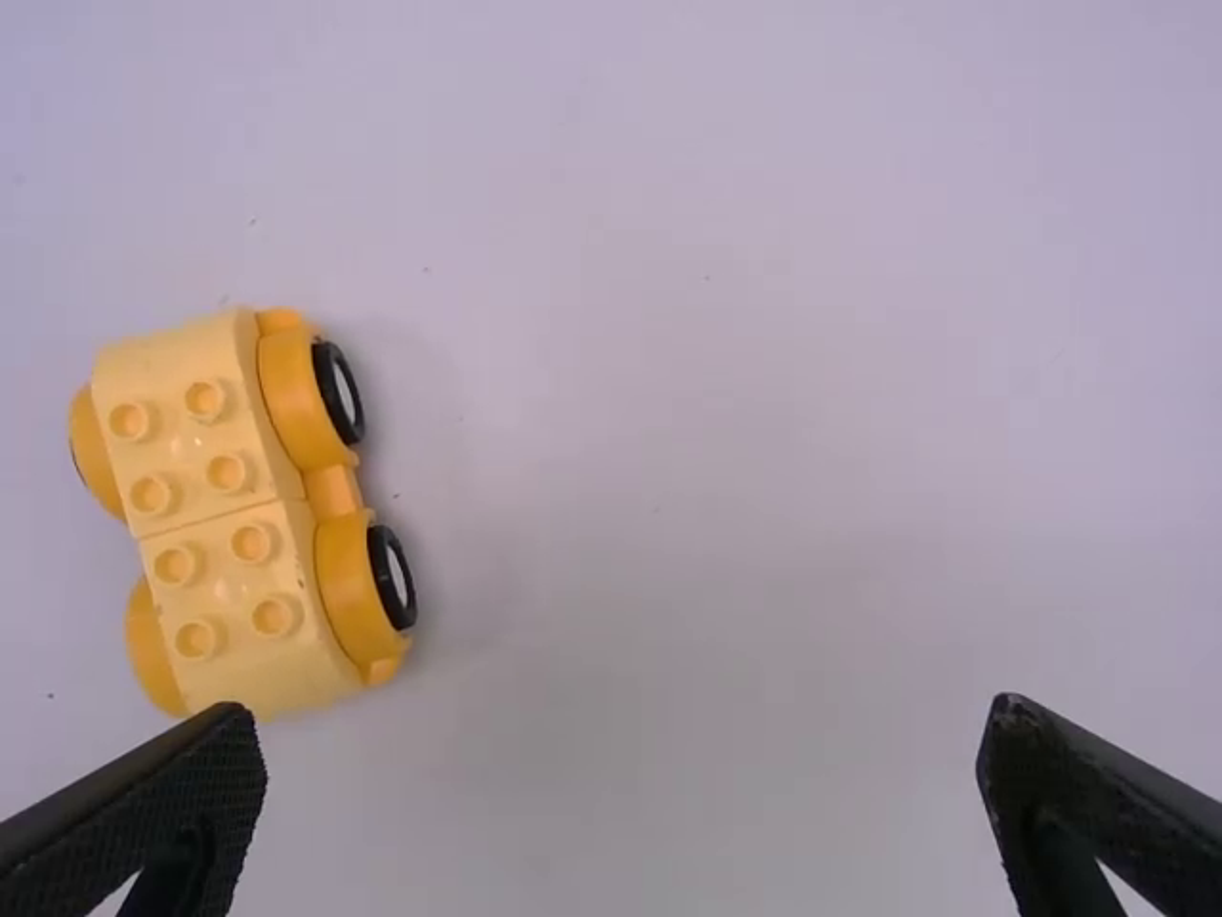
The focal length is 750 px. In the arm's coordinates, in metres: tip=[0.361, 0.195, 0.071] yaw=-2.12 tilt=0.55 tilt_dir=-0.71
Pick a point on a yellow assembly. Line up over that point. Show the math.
Yellow assembly: at (214, 428)
Spot straight below the gripper: (581, 633)
Error right in the image ≈ -0.080 m
Error up in the image ≈ 0.050 m
Image right, in the arm's axes = (cos(yaw), sin(yaw)) = (cos(-2.12), sin(-2.12)) = (-0.522, -0.853)
Image up, in the arm's axes = (-sin(yaw), cos(yaw)) = (0.853, -0.522)
Move = error right × image right + error up × image up = -0.080 × (-0.522, -0.853) + 0.050 × (0.853, -0.522) = (0.084, 0.042) m
New position = tip + move = (0.361, 0.195) + (0.084, 0.042) = (0.445, 0.237) m
Length of the move = √(0.084² + 0.042²) = 0.094 m
Lined up already (within 0.02 m)? 0.094 ≥ 0.02, so no
